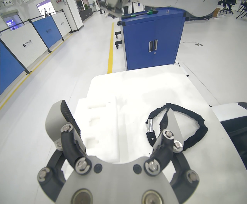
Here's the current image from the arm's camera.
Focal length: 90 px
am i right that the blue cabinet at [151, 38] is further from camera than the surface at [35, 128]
No.
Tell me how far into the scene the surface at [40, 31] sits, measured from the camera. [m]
2.924 m.
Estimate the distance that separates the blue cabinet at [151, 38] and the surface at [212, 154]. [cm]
109.9 cm.
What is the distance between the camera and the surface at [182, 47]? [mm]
1957 mm.
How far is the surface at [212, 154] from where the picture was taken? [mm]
272 mm.
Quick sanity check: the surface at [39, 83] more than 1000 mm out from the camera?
Yes.
